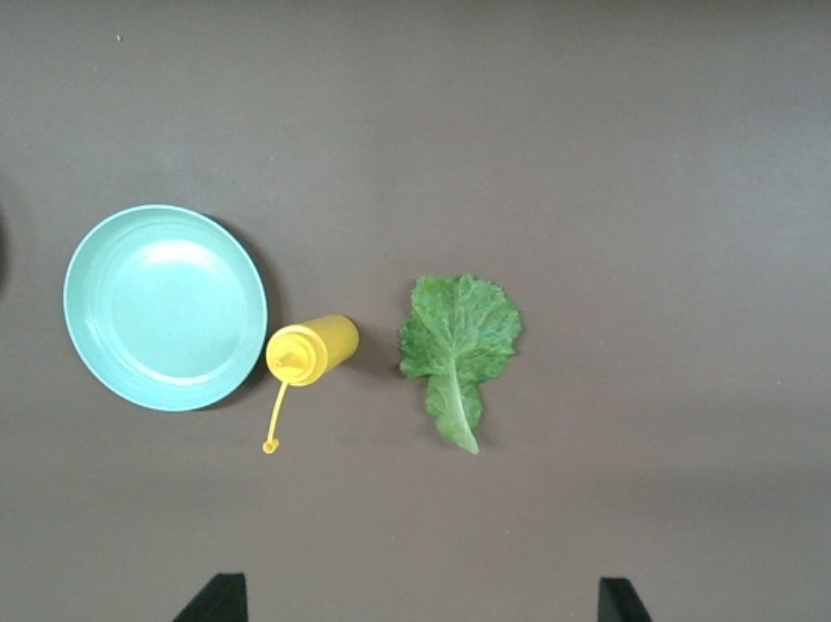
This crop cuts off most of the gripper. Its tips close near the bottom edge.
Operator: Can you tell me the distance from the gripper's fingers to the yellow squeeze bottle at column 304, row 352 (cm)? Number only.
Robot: 31.6
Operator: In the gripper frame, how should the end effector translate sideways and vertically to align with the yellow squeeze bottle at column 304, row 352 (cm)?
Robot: left by 10.9 / up by 4.3
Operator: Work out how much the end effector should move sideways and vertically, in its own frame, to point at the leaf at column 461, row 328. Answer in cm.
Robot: right by 0.9 / up by 5.5
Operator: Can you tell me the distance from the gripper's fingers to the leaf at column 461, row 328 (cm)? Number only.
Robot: 42.5
